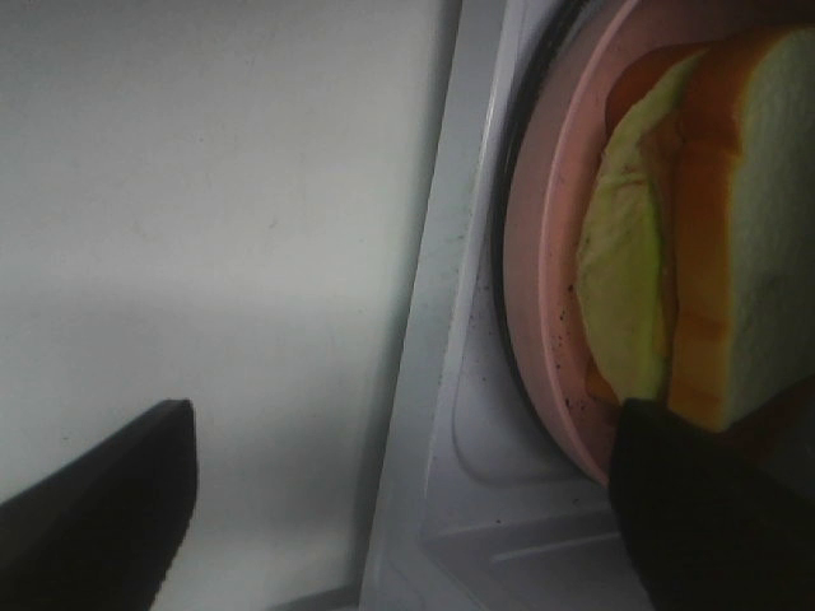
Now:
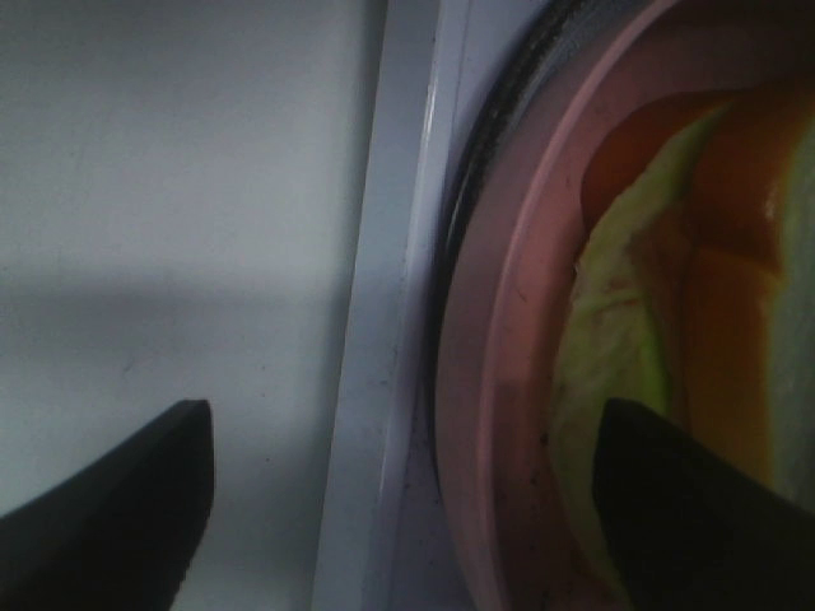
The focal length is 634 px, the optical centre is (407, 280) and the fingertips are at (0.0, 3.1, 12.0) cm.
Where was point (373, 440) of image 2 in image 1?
[450, 278]
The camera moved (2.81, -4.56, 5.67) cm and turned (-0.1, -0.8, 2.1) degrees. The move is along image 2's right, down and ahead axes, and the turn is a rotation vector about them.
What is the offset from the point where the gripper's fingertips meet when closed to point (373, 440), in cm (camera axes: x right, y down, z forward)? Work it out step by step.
In image 1: (450, 278)
Lens distortion: small
With the camera's turn undone = (450, 278) rotated by (0.1, 0.8, -2.1) degrees = (459, 275)
Disparity in y = 275 - 440 = -165 px
Pixels from centre = 275 - 280 = -5 px
Depth = (focal length * move down - pixels from centre * move ahead) / disparity = (634 * (-4.56) - (-5) * 5.67) / (-165) = (-2891.04 - (-28.35)) / (-165) = -2862.69 / (-165) = 17.3 cm
Right of the camera = (x - centre x) * depth / focal length = (373 - 407) * 17.3 / 634 = -0.9 cm
Down from the camera = (y - centre y) * depth / focal length = (440 - 280) * 17.3 / 634 = 4.4 cm
Offset = (right, down, depth) - fingertips = (-0.9, 4.4, 17.3) - (0.0, 3.1, 12.0) = (-0.9, 1.3, 5.3) cm
Between the fingers? no
